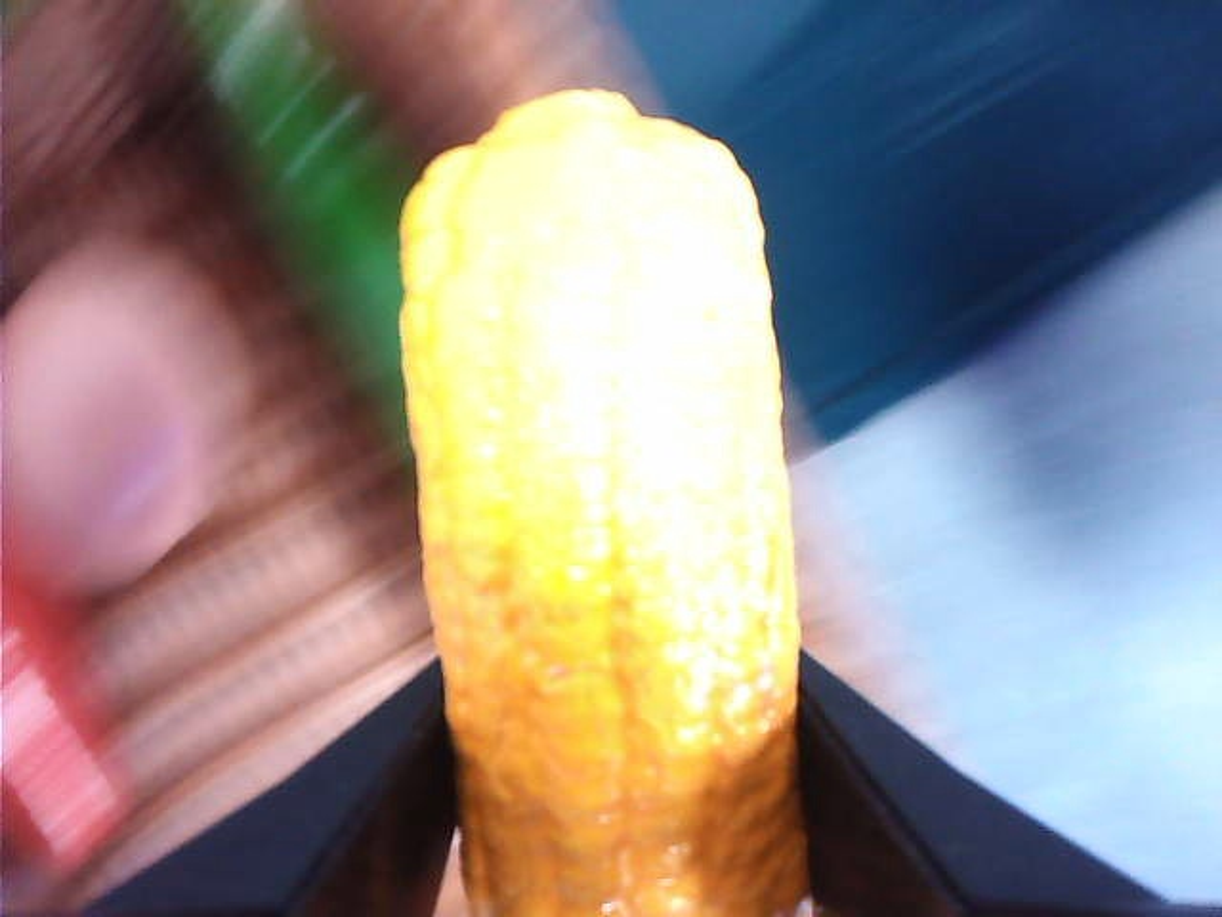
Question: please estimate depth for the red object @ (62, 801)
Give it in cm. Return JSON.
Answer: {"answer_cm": 18.0}

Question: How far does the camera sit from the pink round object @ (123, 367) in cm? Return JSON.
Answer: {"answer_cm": 17.1}

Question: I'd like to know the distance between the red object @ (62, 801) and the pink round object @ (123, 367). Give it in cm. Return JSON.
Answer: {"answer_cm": 9.1}

